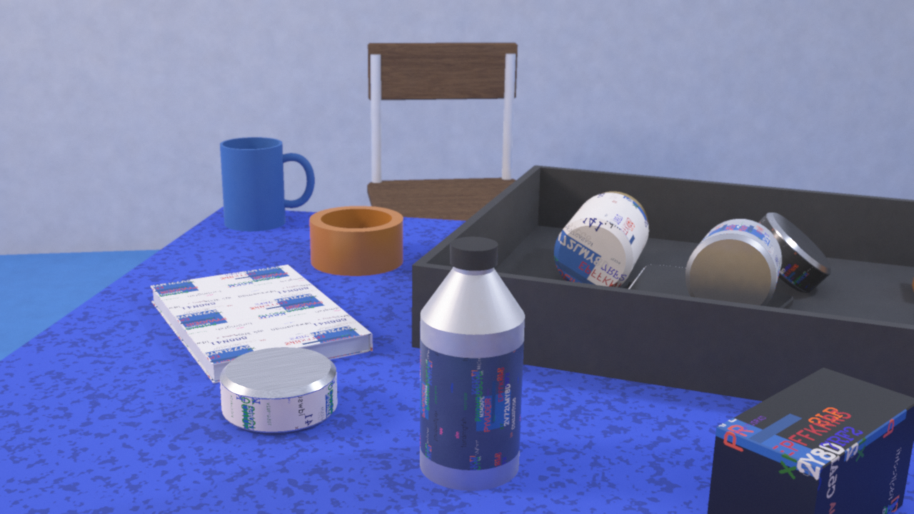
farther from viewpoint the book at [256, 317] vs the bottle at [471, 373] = The book.
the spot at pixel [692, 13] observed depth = 3.80 meters.
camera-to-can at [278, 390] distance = 0.71 meters.
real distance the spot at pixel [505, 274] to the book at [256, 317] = 0.23 meters.
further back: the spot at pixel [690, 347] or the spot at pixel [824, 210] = The spot at pixel [824, 210].
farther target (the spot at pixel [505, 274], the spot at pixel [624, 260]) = The spot at pixel [624, 260].
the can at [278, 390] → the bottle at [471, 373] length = 0.16 meters.
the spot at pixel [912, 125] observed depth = 4.09 meters.
